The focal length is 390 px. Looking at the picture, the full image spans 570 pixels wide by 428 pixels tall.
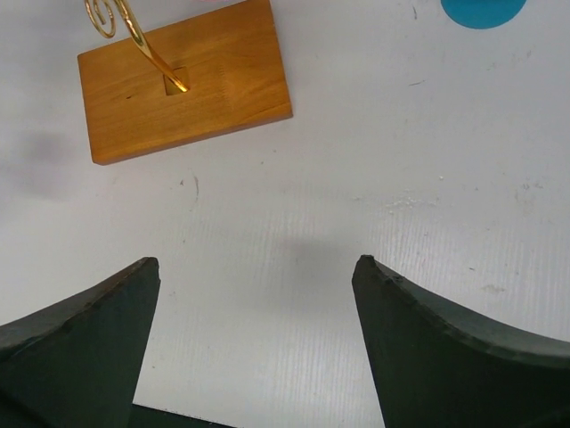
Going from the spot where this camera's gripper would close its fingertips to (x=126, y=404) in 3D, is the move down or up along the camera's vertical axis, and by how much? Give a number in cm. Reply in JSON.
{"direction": "down", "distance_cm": 3.8}

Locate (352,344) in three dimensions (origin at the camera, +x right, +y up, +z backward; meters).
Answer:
(0.062, -0.122, -0.361)

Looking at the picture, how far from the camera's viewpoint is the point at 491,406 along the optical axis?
65mm

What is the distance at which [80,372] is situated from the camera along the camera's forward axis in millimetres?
82

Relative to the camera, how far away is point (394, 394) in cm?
10.9

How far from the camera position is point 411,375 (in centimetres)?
9.8

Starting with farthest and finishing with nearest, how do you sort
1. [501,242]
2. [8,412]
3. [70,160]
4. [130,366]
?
[70,160] > [501,242] > [130,366] > [8,412]

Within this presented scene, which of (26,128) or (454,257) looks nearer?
(454,257)

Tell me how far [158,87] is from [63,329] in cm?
35.0

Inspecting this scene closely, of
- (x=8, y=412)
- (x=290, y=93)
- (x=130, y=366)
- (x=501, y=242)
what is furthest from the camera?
(x=290, y=93)

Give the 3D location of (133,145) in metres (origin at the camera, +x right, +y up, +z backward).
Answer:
(-0.155, 0.069, -0.382)

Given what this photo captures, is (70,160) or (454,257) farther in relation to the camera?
(70,160)

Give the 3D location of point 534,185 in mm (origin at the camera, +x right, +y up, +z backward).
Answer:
(217, 25, -348)

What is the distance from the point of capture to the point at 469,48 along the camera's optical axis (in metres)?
0.36

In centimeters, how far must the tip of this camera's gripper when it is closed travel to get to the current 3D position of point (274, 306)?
23.5

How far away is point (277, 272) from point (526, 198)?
231 millimetres

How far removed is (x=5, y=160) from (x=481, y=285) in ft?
1.71

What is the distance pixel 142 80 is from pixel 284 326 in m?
0.28

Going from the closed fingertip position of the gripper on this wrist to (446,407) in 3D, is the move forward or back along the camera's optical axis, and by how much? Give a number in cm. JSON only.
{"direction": "back", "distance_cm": 6.9}

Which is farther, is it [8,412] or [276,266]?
[276,266]

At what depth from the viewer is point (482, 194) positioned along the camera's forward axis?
354 millimetres

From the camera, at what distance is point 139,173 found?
401mm

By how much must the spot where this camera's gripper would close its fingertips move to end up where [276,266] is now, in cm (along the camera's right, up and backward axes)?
(0.2, -3.2, -22.6)

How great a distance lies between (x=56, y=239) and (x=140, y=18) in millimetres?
262

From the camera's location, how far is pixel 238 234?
1.253 ft

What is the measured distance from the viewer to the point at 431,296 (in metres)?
0.10

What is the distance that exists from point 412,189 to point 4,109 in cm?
46.6
